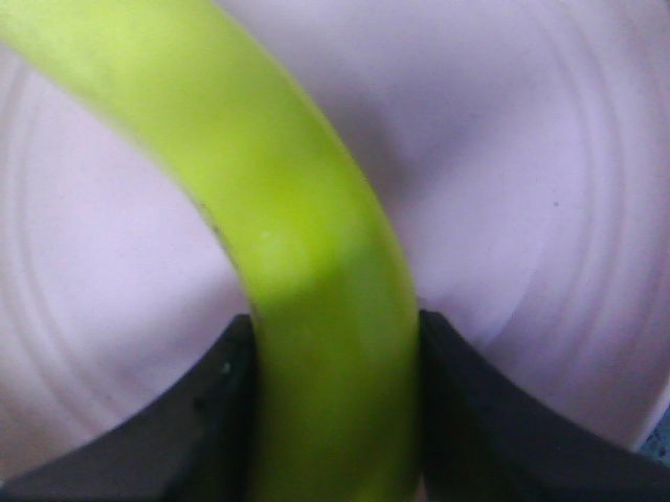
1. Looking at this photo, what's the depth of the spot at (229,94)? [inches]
3.9 inches.
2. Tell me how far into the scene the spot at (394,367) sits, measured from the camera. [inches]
3.5 inches.
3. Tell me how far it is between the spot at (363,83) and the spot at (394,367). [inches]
3.2 inches.
